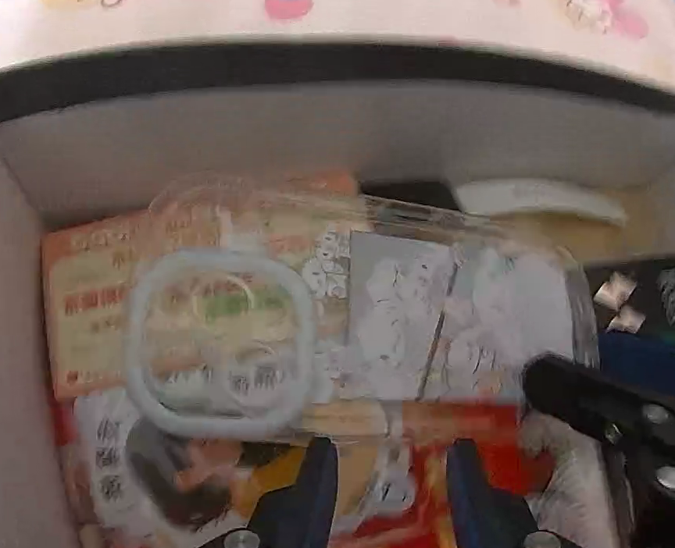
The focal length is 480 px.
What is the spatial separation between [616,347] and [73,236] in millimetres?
175

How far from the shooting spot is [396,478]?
0.414 feet

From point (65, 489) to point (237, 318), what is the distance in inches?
2.73

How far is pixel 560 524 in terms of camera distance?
0.439 feet

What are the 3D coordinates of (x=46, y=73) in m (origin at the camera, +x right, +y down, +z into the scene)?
(-0.063, -0.045, 0.083)

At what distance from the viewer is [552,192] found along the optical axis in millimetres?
189

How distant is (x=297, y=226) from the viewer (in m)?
0.142

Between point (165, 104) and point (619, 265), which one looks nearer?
point (165, 104)

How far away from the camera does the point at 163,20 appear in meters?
0.198

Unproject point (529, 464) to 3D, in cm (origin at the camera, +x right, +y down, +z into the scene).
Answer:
(6.2, 6.1, 13.7)

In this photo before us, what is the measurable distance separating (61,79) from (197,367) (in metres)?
0.081

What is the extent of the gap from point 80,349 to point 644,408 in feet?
0.488

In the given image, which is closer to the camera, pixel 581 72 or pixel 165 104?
pixel 165 104

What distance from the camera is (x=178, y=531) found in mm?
109

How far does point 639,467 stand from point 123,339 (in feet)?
0.431

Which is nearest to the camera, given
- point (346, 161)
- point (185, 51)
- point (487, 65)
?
point (185, 51)

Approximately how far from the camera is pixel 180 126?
0.110m

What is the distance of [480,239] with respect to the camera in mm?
157

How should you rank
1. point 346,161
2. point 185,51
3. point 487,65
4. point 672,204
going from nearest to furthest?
point 185,51, point 487,65, point 346,161, point 672,204

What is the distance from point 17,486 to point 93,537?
0.034m

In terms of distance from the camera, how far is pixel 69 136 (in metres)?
0.098

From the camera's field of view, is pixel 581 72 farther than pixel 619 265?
No

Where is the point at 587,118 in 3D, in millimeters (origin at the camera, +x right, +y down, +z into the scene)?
(85, -57, 146)
